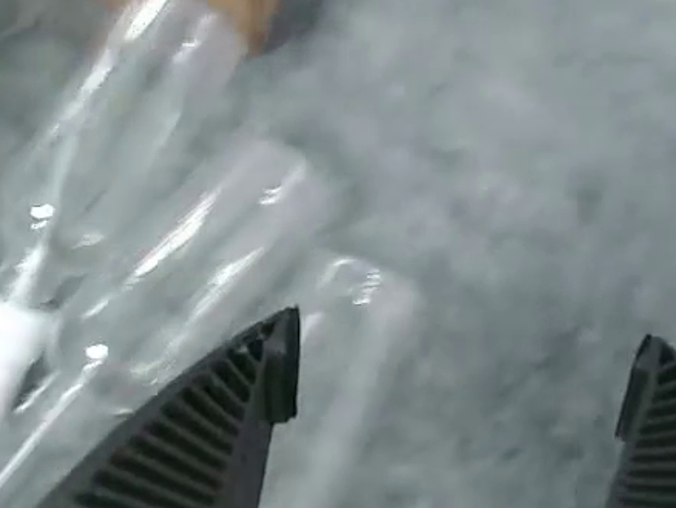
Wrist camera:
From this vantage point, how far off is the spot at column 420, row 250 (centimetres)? 25.8 cm
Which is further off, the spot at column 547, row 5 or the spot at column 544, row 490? the spot at column 547, row 5
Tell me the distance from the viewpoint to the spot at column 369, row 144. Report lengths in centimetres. 26.5 cm
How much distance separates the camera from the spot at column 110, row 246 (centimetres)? 24.5 cm
